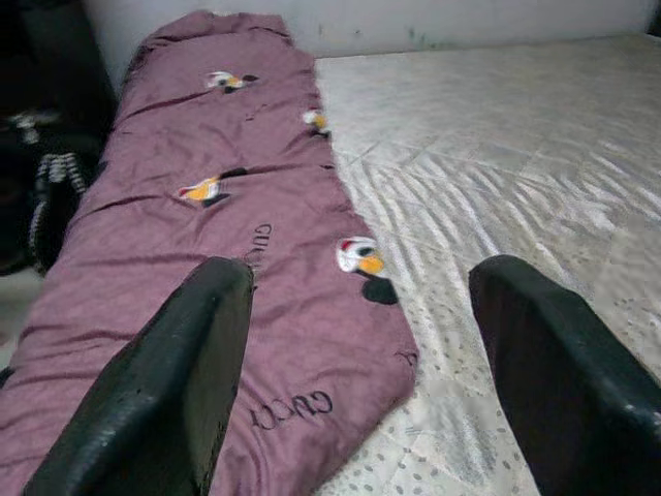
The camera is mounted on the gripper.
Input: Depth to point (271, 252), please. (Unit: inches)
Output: 23.9
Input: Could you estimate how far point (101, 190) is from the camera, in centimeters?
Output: 77.2
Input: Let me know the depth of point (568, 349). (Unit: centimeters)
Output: 6.6
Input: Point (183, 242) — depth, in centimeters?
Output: 64.1
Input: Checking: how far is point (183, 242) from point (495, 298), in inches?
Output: 23.8
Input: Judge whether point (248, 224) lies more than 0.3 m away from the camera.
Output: Yes
